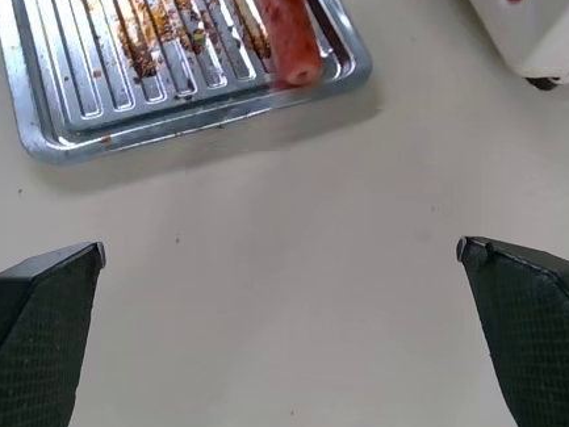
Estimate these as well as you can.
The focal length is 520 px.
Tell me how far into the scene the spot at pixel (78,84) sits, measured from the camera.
It's 23.9 cm away.

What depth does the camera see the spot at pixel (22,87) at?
Around 23.2 cm.

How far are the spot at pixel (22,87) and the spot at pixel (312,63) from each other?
The distance is about 13.4 cm.

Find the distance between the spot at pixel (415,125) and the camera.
Around 25.1 cm.

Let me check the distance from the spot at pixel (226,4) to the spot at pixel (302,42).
Just about 5.5 cm.

